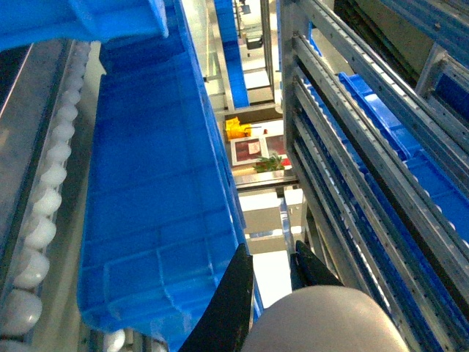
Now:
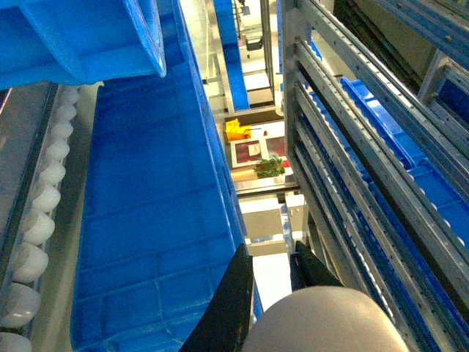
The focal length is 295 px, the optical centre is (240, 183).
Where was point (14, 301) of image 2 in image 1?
[25, 264]
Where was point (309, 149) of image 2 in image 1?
[308, 143]
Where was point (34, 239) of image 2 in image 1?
[42, 211]
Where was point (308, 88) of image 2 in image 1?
[306, 82]
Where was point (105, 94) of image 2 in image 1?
[108, 81]
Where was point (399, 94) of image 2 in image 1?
[393, 83]
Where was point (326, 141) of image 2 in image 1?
[324, 134]
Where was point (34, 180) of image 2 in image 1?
[42, 158]
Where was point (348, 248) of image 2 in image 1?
[346, 240]
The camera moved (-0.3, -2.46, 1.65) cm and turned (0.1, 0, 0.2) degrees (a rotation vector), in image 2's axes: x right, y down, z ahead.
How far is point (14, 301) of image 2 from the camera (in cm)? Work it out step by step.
In image 1: (25, 264)
Lens distortion: small
With the camera's turn undone = (25, 264) rotated by (-0.1, 0, -0.2) degrees = (25, 265)
Parallax in y = 265 - 301 = -36 px
Pixels from centre = 265 - 183 = 82 px
Depth = (focal length * move down - pixels from centre * move ahead) / parallax = (295 * (-2.46) - 82 * 1.65) / (-36) = (-725.7 - 135.3) / (-36) = -861 / (-36) = 23.9 cm
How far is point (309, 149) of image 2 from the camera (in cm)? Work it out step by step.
In image 1: (308, 143)
Lens distortion: small
With the camera's turn undone = (308, 143) rotated by (-0.1, 0, -0.2) degrees = (308, 143)
Parallax in y = 143 - 149 = -6 px, too small to triangulate
Depth by eye ~ 111.5 cm
